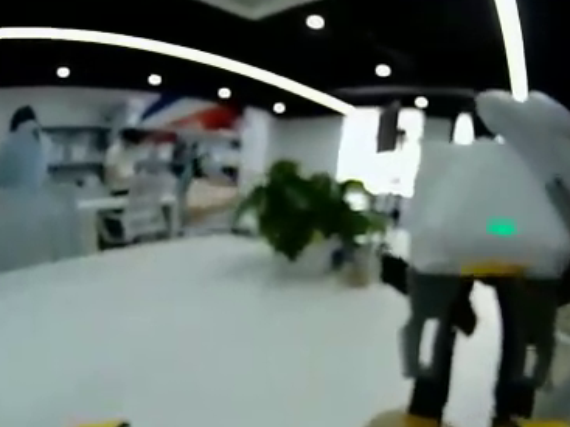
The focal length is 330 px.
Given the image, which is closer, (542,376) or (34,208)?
(542,376)

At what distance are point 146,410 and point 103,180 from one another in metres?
4.99

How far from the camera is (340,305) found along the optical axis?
0.69 metres

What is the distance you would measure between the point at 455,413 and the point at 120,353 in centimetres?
48.6

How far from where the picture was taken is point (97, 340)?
45.0cm

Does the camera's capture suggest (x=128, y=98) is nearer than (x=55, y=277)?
No

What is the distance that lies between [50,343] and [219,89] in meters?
6.08

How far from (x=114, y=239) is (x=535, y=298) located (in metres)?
2.91

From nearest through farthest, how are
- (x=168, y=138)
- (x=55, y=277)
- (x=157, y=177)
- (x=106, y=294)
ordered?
1. (x=106, y=294)
2. (x=55, y=277)
3. (x=157, y=177)
4. (x=168, y=138)

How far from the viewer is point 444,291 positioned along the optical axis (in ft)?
0.50

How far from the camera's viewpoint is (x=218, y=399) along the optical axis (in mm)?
345

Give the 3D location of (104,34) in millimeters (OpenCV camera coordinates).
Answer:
(-1892, -2003, 2765)

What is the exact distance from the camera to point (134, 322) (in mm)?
534

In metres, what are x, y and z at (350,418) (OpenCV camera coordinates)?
(0.074, 0.233, 0.322)

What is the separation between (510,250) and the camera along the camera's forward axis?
0.09 meters

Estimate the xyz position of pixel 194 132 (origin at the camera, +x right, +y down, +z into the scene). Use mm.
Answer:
(-1576, -1469, 5600)

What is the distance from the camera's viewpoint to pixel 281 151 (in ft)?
21.85

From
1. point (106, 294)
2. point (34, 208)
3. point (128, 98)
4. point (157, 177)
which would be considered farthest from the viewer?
point (128, 98)

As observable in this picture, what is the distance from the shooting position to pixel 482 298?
78.6cm

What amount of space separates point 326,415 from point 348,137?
5864 millimetres

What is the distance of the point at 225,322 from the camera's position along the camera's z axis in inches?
22.30

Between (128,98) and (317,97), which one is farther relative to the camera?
(317,97)

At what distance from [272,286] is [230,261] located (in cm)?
25.0
